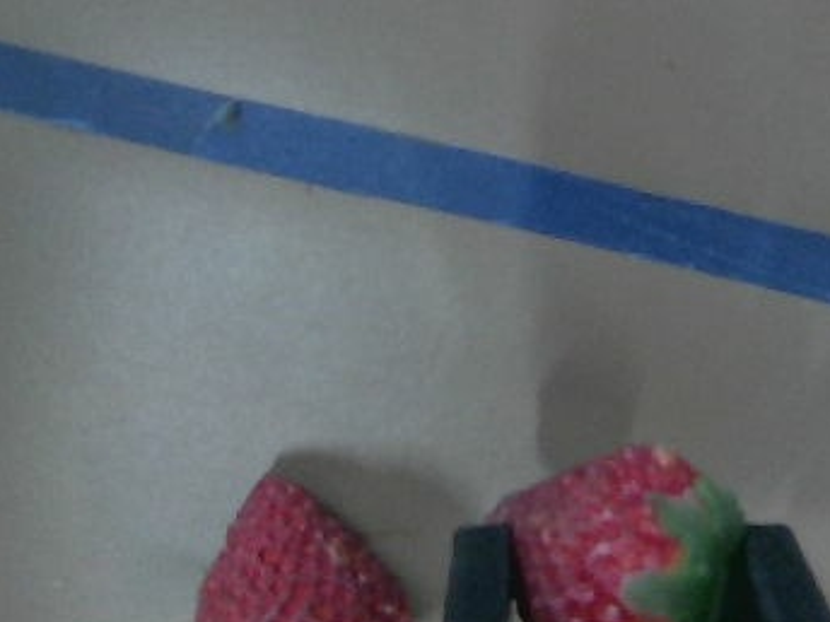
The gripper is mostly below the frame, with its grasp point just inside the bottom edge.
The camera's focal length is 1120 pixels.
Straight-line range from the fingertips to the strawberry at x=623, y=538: 28 mm.
